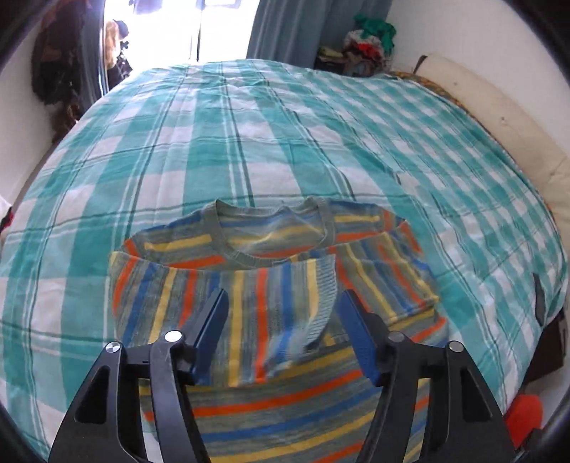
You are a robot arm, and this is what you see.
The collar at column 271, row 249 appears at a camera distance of 252 mm.
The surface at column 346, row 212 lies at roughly 309 mm from the camera.
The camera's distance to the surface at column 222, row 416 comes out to 142 mm.
